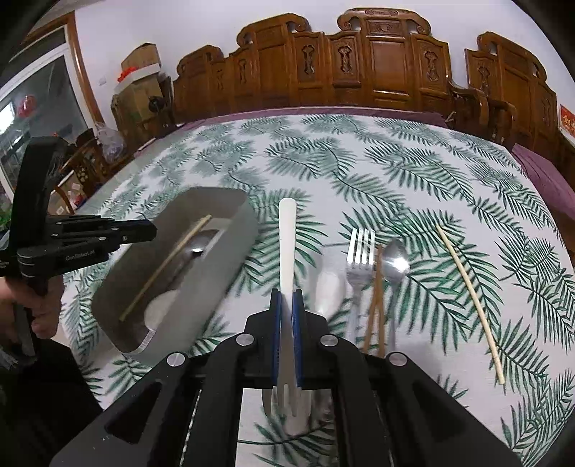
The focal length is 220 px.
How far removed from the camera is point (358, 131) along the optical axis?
1.476ft

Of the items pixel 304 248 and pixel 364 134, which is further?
pixel 364 134

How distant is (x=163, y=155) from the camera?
25.56 inches

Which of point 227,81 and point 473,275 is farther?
point 227,81

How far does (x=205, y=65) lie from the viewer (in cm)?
123.2

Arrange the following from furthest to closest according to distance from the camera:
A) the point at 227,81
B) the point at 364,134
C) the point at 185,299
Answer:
the point at 227,81 → the point at 364,134 → the point at 185,299

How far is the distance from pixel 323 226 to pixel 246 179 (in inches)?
7.30

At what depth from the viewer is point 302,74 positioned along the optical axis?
1036 mm

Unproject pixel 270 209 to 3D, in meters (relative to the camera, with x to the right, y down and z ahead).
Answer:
(-0.022, -0.045, 0.298)

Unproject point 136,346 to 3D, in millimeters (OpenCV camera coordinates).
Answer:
(-165, 115, 182)

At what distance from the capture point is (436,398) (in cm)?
4.3

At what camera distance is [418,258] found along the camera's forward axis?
20.1cm

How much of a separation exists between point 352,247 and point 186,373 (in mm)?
197

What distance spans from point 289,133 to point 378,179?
0.297 m

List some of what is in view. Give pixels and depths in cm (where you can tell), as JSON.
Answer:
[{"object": "steel fork", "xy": [359, 262], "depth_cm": 21.3}, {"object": "pale chopstick", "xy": [474, 299]}, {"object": "steel spoon", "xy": [394, 264], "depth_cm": 18.7}, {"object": "table", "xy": [413, 168], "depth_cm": 31.4}, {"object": "metal tray", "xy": [230, 259], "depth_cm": 21.6}]

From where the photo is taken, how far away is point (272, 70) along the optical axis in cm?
109.5

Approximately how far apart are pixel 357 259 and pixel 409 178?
7.21 inches

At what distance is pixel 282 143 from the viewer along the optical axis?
18.24 inches
